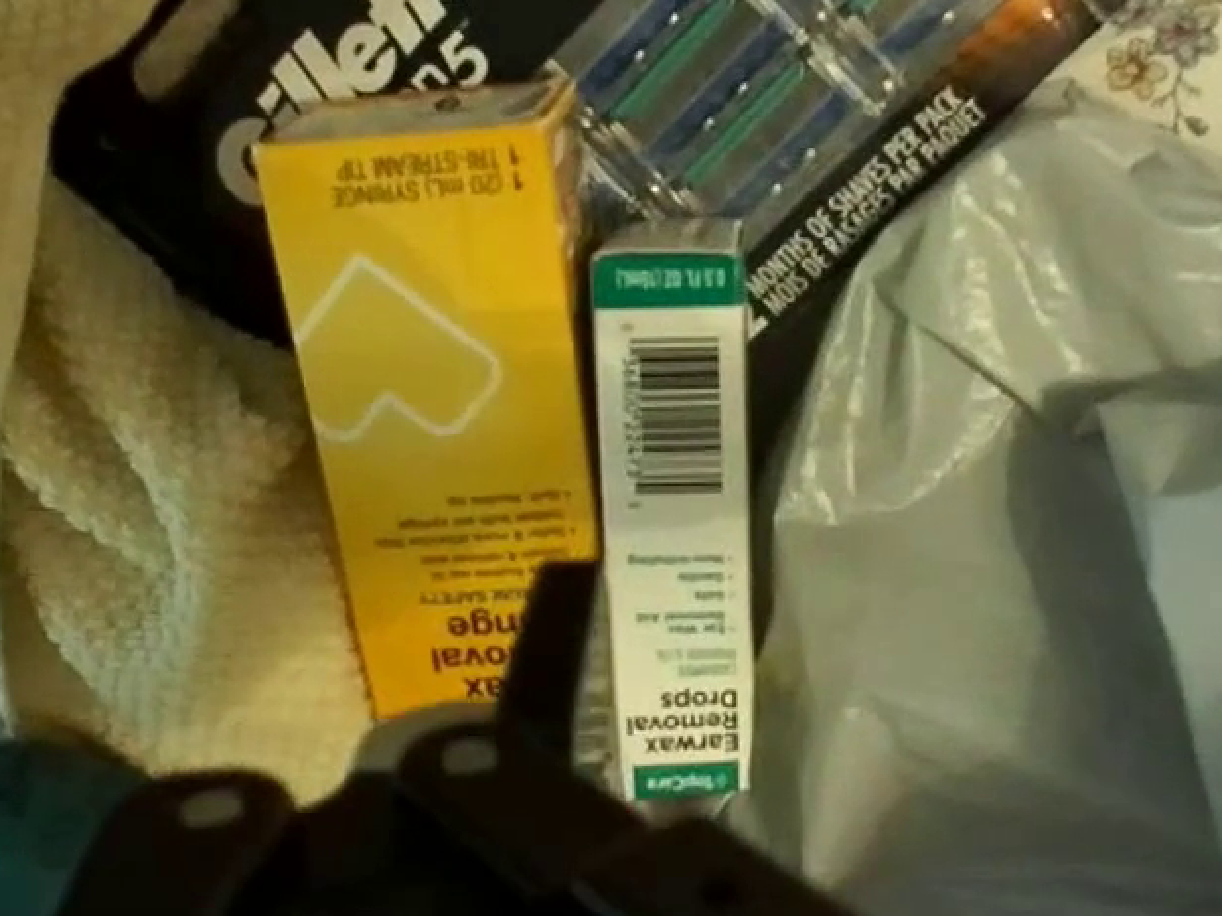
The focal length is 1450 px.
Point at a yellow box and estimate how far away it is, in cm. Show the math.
Location: (417, 184)
Edge pixels: (313, 419), (578, 367)
Apparent span = √((578 - 313)² + (419 - 367)²) = 270 px
Real span ≈ 4.8 cm
Distance from the camera = focal length · real span / apparent span = 1450 · 4.8 / 270 = 25.8 cm
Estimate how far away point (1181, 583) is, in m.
0.24
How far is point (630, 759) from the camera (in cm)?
27.1
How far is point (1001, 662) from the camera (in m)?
0.28
